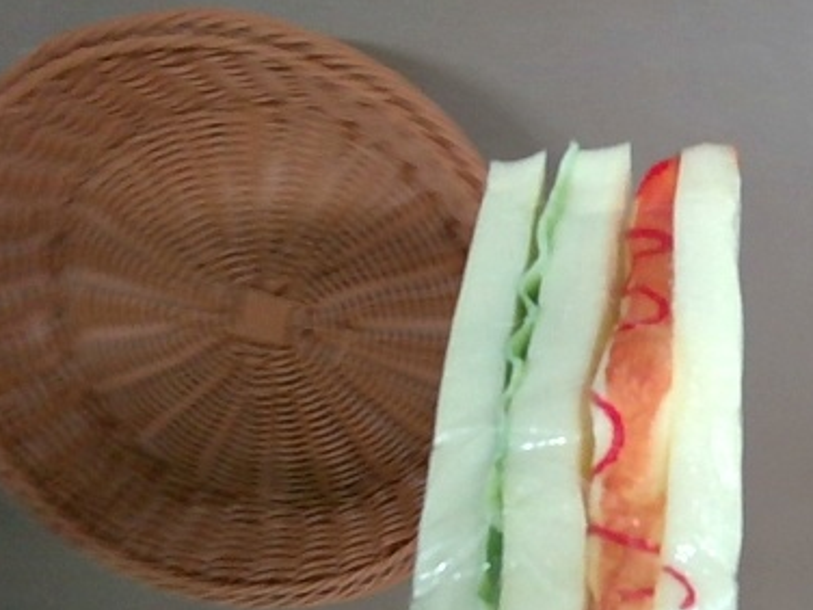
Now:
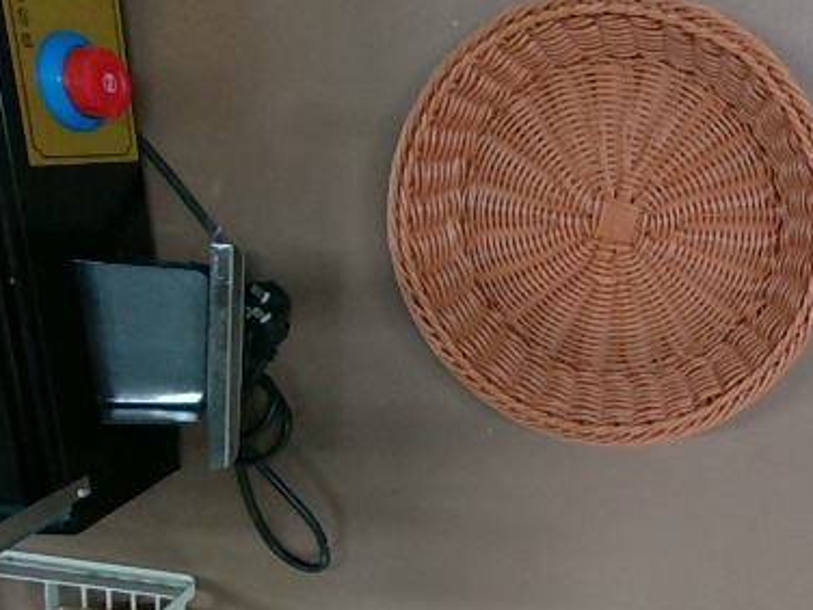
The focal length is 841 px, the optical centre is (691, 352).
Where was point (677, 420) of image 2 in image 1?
[352, 575]
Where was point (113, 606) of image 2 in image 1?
out of view
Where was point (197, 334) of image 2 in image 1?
out of view
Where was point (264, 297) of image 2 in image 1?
out of view
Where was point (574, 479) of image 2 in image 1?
out of view
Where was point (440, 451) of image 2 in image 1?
[68, 603]
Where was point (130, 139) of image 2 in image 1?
out of view
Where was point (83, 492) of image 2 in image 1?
out of view
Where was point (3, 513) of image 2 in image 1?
out of view
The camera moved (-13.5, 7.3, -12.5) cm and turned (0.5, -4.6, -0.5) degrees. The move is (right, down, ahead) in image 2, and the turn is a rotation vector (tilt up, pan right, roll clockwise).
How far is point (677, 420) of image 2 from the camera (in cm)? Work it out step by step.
Match in image 1: (352, 575)
Lens distortion: small
Without the rotation = (352, 575) rotated by (-0.5, 4.6, 0.5) degrees = (426, 574)
Disparity in x = 426 - 677 = -251 px
Pixels from centre = 426 - 691 = -265 px
Depth = (focal length · move right - pixels from centre · move ahead) / disparity = (841 · (-13.5) - (-265) · (-12.5)) / (-251) = (-11353.5 - 3312.5) / (-251) = -14666 / (-251) = 58.4 cm
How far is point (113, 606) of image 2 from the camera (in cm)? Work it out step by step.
Match in image 1: out of view, so can't triangulate
Depth ≈ 68.3 cm
